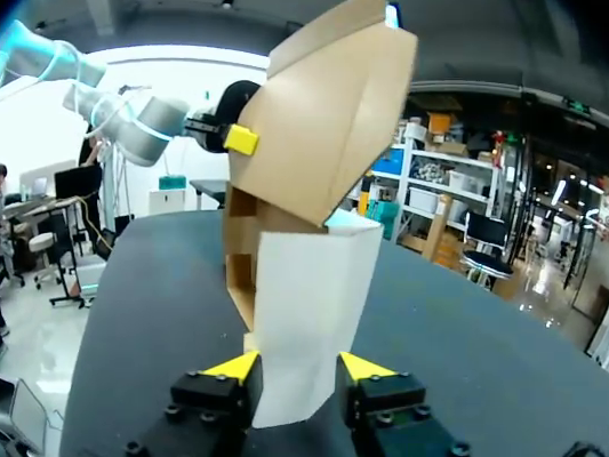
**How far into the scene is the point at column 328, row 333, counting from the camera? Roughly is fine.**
12 centimetres

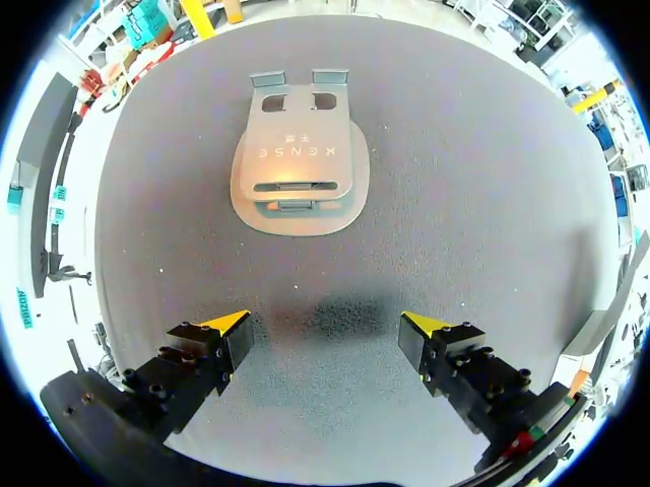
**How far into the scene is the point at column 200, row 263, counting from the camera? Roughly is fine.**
12 centimetres

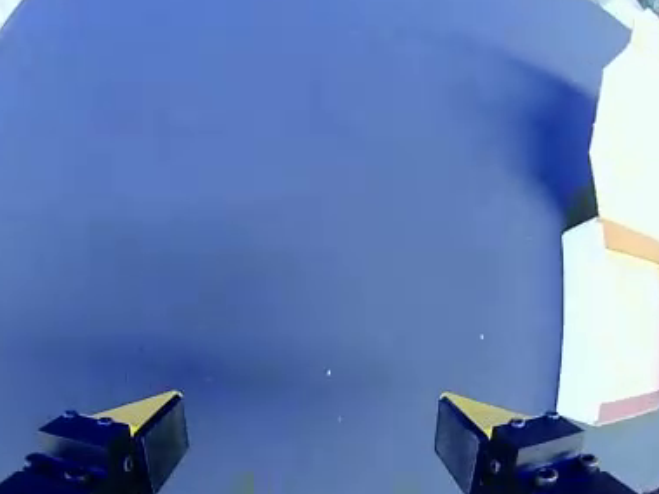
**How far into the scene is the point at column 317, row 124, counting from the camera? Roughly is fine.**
23 centimetres

